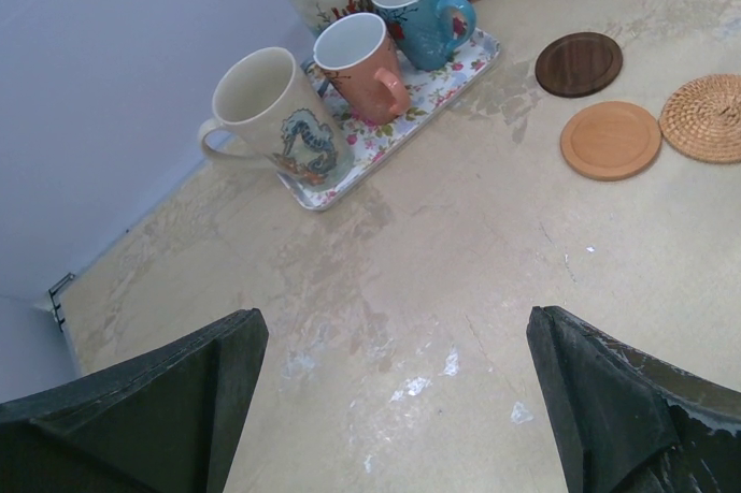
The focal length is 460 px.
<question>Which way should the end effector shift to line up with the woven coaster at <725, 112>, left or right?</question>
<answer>right</answer>
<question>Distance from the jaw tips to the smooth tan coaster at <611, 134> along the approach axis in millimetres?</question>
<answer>291</answer>
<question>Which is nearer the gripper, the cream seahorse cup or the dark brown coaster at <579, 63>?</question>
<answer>cream seahorse cup</answer>
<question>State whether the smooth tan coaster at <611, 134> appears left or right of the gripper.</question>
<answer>right</answer>
